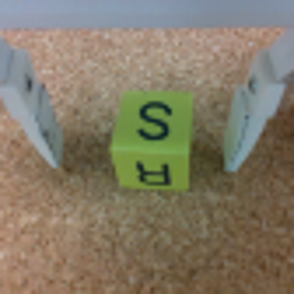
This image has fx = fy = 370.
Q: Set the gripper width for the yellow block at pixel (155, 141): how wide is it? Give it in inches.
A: Roughly 1.3 inches
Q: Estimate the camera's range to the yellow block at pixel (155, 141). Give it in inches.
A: Roughly 6.1 inches
